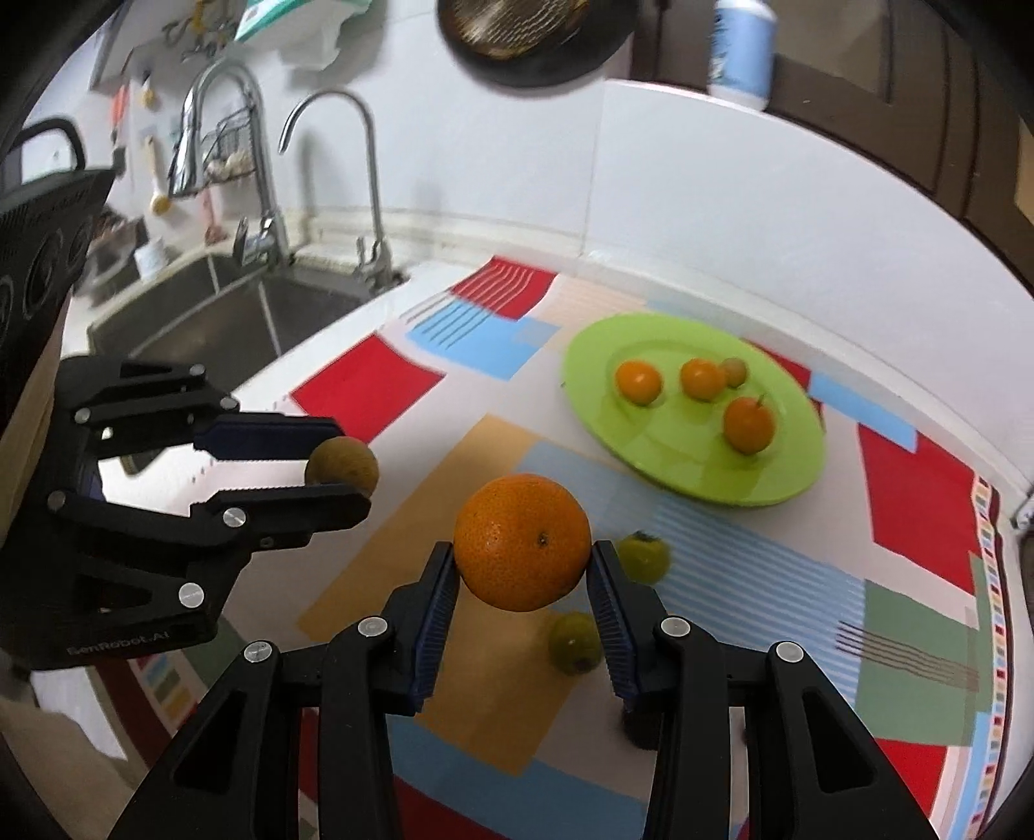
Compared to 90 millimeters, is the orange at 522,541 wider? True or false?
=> false
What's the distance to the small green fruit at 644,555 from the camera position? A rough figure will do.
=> Maybe 18 centimeters.
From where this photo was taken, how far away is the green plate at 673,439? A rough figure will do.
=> 26 centimeters.
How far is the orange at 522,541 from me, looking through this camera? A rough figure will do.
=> Somewhere near 10 centimeters.
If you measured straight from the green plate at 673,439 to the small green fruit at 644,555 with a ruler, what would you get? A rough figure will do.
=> About 11 centimeters apart.
